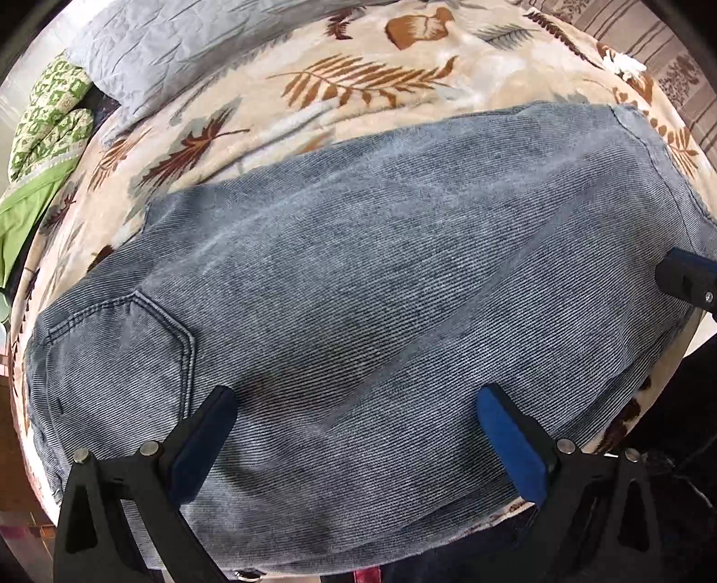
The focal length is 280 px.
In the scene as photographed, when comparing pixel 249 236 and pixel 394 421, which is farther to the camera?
pixel 249 236

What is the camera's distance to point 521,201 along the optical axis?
10.6 centimetres

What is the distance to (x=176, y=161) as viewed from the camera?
0.666ft

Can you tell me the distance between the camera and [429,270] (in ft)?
0.33

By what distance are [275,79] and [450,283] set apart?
0.28 meters

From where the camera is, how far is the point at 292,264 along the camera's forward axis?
11.3 centimetres

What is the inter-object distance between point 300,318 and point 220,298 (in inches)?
1.61

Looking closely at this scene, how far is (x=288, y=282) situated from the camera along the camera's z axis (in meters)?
0.11

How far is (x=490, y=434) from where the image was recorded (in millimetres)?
83

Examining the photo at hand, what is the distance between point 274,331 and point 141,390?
0.274 ft

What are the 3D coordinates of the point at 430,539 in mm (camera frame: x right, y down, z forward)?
(30, 99, 77)

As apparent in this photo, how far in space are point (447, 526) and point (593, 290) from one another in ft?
0.40

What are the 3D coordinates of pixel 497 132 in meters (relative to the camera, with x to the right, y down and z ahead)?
(0.072, -0.083, 0.116)

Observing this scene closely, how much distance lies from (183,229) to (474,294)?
16.2 centimetres

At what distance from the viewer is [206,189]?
5.89 inches

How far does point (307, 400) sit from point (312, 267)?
0.05m

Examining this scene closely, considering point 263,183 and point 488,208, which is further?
point 263,183

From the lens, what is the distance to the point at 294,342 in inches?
4.18

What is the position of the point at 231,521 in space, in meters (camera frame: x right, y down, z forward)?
(-0.060, 0.106, 0.088)

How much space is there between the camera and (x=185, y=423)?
7.2 cm

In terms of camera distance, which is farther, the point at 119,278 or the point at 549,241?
the point at 119,278
